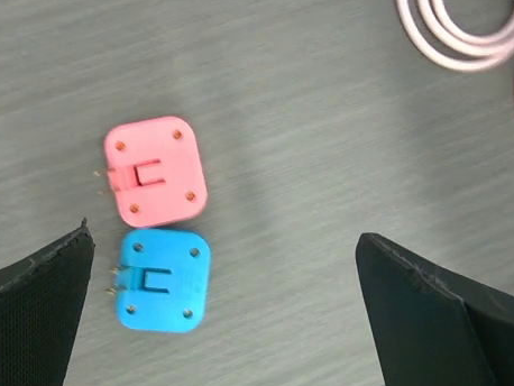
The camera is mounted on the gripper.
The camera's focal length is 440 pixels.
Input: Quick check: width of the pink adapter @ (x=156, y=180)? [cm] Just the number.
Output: 5.8
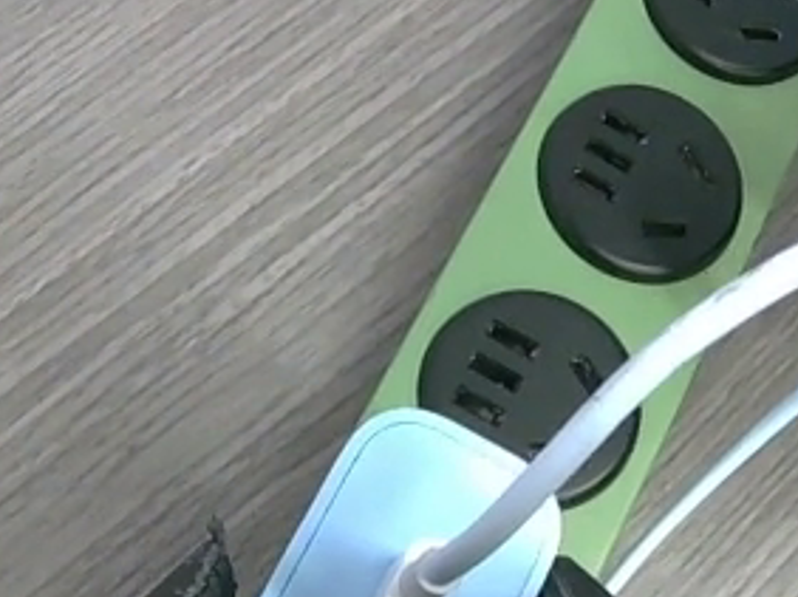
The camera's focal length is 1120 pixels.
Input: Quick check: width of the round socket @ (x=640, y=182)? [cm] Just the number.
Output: 3.5
